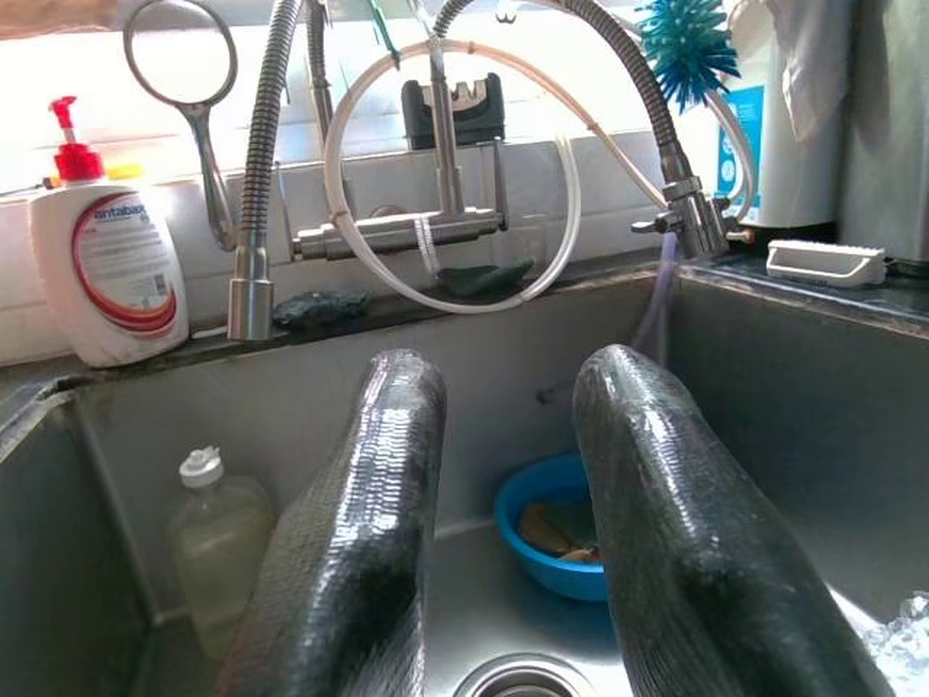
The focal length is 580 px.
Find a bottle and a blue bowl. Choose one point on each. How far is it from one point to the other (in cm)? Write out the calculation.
Bottle: at (221, 529), depth ≈ 41.9 cm
Blue bowl: at (556, 478), depth ≈ 54.9 cm
Offset in the image plane ≈ 26.2 cm
Depth offset = 54.9 - 41.9 = 13.0 cm
Total distance = sqrt(offset in the image plane^2 + depth offset^2) = sqrt(26.2^2 + 13.0^2) = 29.2 cm
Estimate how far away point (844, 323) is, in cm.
38.5
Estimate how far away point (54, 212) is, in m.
0.394
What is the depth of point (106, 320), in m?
0.418
